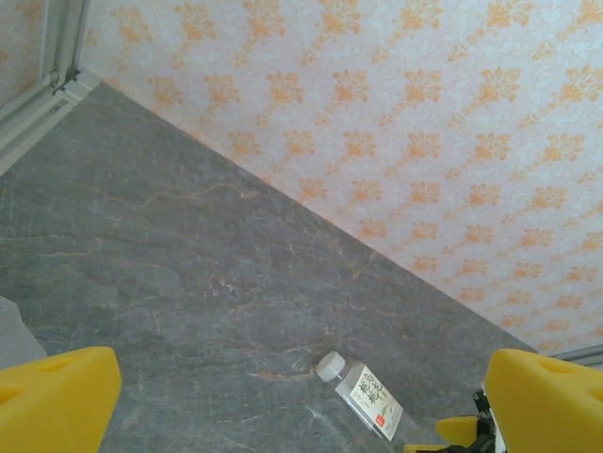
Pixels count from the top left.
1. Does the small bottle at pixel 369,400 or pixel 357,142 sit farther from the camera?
pixel 357,142
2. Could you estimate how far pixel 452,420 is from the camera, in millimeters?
~516 mm
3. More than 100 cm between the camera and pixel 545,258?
no
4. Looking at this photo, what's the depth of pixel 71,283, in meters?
~0.400 m
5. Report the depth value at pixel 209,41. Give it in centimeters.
~49.9 cm
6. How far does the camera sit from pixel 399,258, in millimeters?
~749 mm
